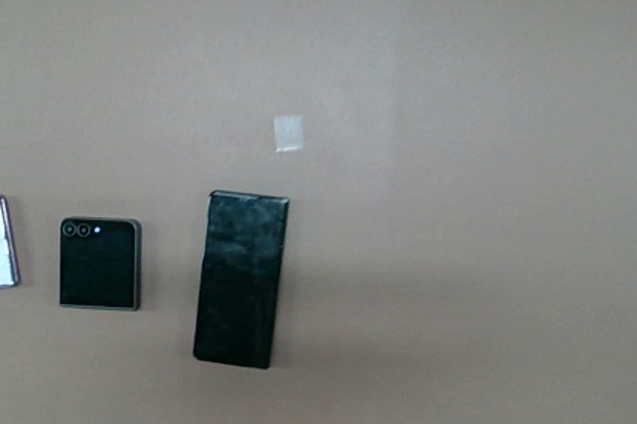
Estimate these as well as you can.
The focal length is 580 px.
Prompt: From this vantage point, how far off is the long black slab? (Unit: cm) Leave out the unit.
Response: 52.5

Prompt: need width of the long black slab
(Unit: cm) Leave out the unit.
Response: 7.0

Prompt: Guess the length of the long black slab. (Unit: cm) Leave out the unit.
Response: 15.8

